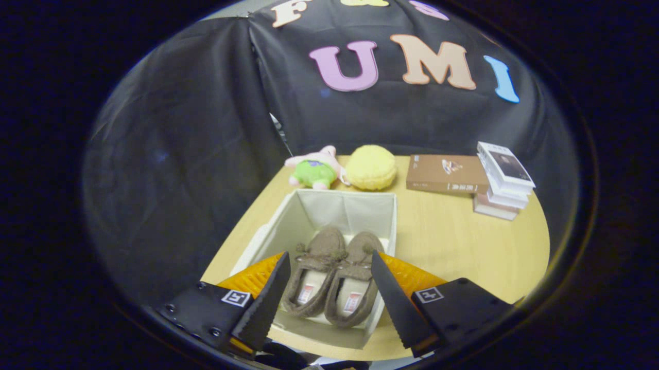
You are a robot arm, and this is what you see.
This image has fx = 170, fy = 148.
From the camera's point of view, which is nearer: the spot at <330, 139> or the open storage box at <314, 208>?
Should be the open storage box at <314, 208>.
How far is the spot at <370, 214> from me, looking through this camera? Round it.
Looks like 31 cm.
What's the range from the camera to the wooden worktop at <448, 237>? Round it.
Around 34 cm.
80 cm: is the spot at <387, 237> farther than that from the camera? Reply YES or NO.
NO
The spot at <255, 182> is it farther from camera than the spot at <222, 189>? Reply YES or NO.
YES
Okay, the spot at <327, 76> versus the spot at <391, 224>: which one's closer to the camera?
The spot at <391, 224>, by the look of it.
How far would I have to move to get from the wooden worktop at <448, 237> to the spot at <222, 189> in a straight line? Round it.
Straight line: 76 cm.
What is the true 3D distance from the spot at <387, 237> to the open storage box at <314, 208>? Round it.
I get 17 cm.
